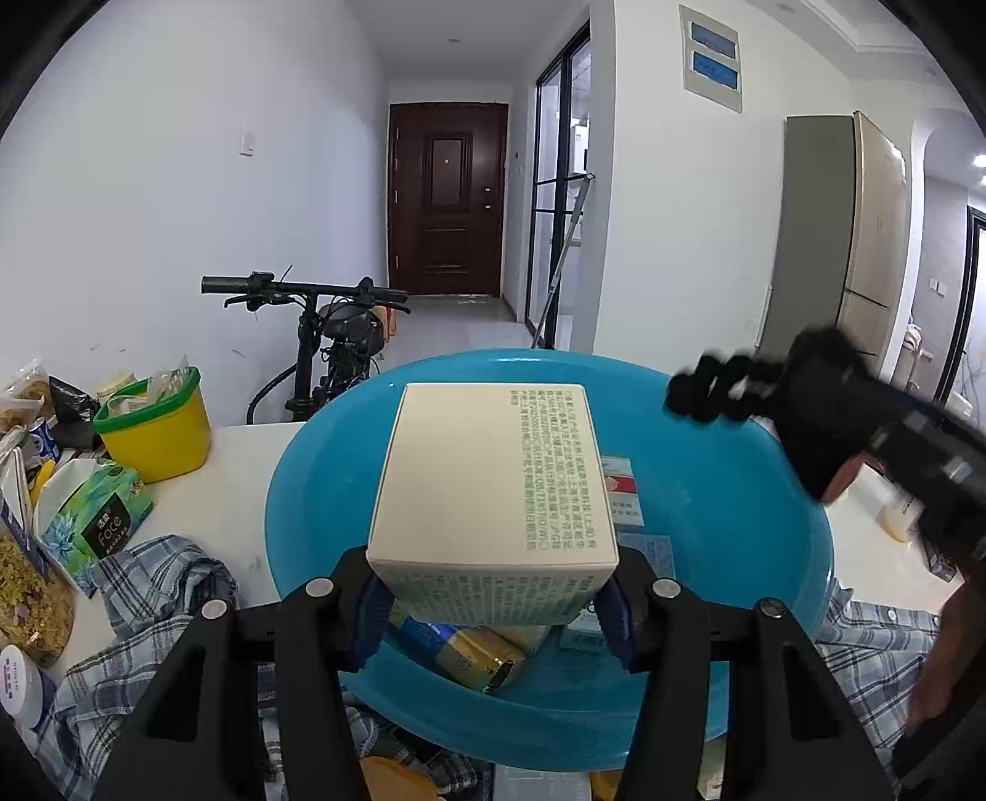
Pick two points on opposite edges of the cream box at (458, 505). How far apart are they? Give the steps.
Physical size ≈ 5.6 cm
Opposite edges: (375, 504), (609, 507)
Size in pixels = √((609 - 375)² + (507 - 504)²) = 234 px
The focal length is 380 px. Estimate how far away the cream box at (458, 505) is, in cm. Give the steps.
Distance = focal length · physical size / size in pixels = 380 · 5.6 / 234 = 9.1 cm
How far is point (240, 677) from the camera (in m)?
0.049
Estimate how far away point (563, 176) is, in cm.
200.4
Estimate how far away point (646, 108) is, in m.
1.011
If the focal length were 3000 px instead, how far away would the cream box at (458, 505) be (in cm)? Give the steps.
Distance = focal length · physical size / size in pixels = 3000 · 5.6 / 234 = 71.8 cm
